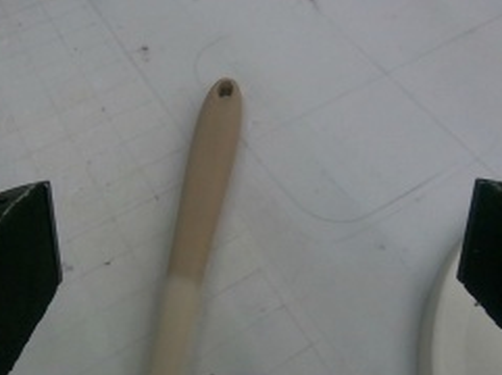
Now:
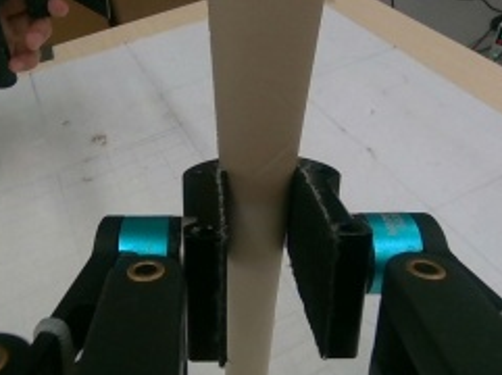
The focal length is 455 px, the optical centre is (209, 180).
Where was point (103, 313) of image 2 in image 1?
on the gripper
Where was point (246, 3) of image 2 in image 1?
moved
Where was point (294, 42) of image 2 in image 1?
moved
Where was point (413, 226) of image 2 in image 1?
on the gripper
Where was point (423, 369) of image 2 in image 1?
on the gripper
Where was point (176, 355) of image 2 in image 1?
on the gripper
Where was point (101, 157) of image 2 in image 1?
out of view
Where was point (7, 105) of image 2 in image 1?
out of view
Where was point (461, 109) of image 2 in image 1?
out of view
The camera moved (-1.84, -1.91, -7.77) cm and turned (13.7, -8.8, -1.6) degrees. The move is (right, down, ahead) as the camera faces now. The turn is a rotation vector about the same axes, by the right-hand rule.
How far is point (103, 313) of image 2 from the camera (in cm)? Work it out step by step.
Match in image 1: it moves with the camera, so can't triangulate
Estimated depth: about 5.8 cm
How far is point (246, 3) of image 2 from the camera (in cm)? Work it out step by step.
Match in image 1: it moved, so can't triangulate
Estimated depth: about 7.1 cm
